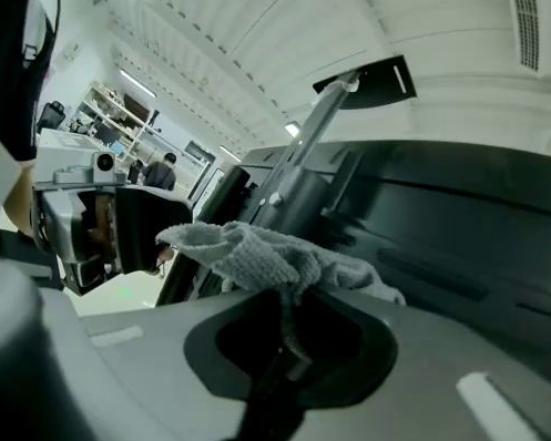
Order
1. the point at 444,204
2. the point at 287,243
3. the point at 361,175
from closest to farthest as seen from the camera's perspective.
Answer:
the point at 287,243 → the point at 444,204 → the point at 361,175

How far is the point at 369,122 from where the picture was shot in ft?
4.76

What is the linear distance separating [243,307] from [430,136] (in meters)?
2.02

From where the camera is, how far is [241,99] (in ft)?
7.91

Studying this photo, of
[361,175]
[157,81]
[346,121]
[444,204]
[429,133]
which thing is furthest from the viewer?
[157,81]

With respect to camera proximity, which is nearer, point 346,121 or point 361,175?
point 361,175

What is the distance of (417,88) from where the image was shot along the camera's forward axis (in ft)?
2.60

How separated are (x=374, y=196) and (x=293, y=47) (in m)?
1.80

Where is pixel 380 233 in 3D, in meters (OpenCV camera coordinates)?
(0.136, 0.020, 0.192)

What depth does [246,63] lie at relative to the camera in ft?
5.12

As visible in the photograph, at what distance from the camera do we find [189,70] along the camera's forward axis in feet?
7.12

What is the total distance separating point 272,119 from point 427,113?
2031 millimetres

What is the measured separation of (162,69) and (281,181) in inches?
163.72

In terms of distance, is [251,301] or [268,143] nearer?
[251,301]

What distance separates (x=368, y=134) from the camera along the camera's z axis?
162.5cm

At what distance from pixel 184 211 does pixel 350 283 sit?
131 millimetres

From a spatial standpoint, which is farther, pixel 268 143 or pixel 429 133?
pixel 268 143

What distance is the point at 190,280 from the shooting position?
32.7cm

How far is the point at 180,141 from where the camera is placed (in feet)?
14.16

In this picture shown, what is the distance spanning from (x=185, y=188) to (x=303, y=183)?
201.83 inches

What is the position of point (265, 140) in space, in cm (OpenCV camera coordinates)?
(-25.8, -181.4, 352.2)

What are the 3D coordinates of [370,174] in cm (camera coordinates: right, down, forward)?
(16.1, -7.6, 24.7)

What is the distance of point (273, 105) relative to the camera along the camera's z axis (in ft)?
6.98
